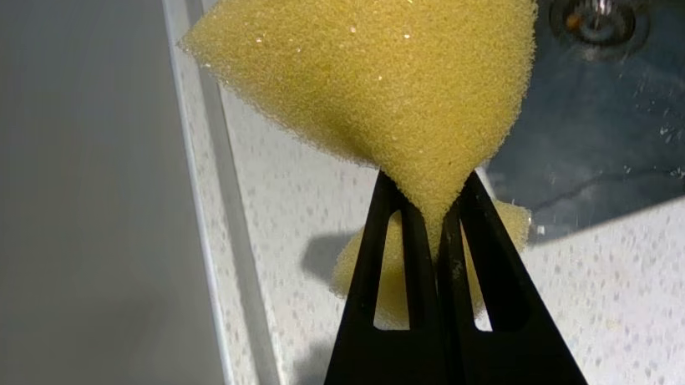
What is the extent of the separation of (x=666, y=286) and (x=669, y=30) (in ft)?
1.44

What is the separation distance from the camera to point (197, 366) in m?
0.28

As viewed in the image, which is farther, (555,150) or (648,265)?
(555,150)

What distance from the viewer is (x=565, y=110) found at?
0.59 m

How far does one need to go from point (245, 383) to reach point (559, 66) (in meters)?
0.51

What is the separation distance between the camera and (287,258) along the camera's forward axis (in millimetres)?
340

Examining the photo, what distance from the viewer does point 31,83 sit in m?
0.34

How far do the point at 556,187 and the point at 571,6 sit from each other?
0.24m

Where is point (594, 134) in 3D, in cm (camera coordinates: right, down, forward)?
(27.4, -6.3, 56.8)

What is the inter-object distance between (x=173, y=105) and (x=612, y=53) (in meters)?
0.50

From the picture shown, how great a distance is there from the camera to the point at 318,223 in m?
0.34

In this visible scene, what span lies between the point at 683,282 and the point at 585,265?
0.06 m

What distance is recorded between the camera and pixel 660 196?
0.53 metres

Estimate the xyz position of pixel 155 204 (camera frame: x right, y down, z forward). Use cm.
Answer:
(-10.3, 0.6, 31.1)

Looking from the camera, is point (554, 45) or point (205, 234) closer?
point (205, 234)

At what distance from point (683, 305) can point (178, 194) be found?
0.964ft

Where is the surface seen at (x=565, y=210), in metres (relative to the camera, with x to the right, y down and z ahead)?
(0.230, 0.018, 0.542)

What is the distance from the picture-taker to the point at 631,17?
0.62m

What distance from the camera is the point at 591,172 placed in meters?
0.55

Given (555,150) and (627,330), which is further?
(555,150)

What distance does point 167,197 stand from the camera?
31.6cm
